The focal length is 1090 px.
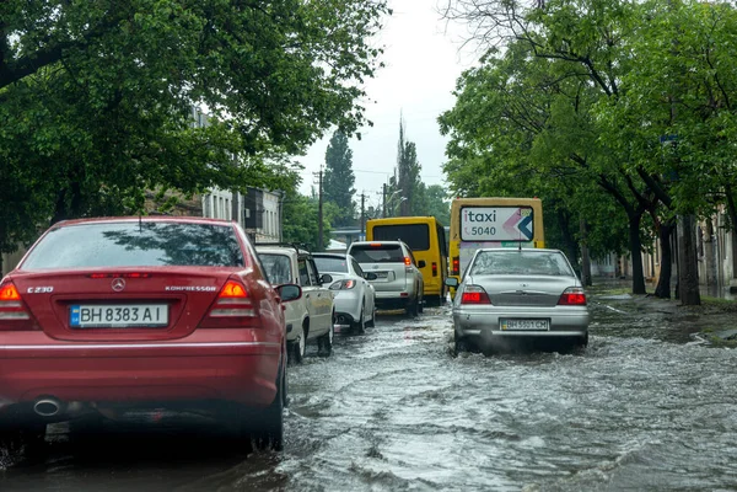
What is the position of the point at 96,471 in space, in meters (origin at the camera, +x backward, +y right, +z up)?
(-6.29, -1.57, -1.30)

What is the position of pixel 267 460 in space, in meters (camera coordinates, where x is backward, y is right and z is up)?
(-6.57, -0.61, -1.29)

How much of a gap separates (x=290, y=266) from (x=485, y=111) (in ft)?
67.0

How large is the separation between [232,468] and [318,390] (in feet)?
13.2

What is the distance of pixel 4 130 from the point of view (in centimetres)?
1917

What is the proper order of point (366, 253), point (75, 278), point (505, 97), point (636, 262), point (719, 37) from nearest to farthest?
point (75, 278) → point (719, 37) → point (366, 253) → point (505, 97) → point (636, 262)

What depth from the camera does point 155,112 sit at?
70.7 ft

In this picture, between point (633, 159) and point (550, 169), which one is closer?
point (633, 159)

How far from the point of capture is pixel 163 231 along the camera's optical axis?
22.3 feet

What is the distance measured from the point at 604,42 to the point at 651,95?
7708mm

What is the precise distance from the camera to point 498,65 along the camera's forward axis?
33500mm

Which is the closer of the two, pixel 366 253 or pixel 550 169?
pixel 366 253

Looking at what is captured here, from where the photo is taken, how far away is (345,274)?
61.7 ft

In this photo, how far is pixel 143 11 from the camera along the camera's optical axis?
1822 centimetres

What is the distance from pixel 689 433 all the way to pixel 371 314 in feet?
47.1

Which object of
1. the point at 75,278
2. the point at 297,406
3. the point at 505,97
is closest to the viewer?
the point at 75,278

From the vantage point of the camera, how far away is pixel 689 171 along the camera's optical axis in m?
21.4

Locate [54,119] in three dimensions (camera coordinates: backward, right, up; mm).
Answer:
(-19719, -5672, 2276)

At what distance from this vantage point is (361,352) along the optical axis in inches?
610

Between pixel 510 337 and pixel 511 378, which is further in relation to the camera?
pixel 510 337

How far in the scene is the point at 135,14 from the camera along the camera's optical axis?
58.4ft

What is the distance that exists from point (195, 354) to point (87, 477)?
0.92 m

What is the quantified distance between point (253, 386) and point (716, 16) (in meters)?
17.1
